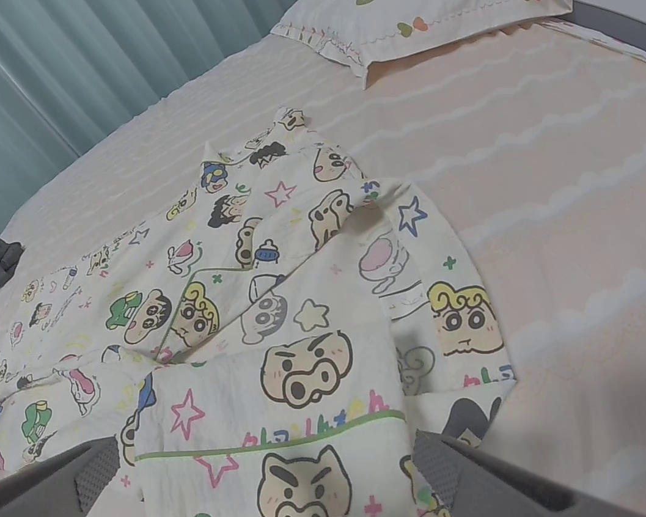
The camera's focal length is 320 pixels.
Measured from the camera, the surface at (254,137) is 43 centimeters away.
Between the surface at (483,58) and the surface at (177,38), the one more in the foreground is the surface at (483,58).
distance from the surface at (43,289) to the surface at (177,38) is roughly 136 centimeters
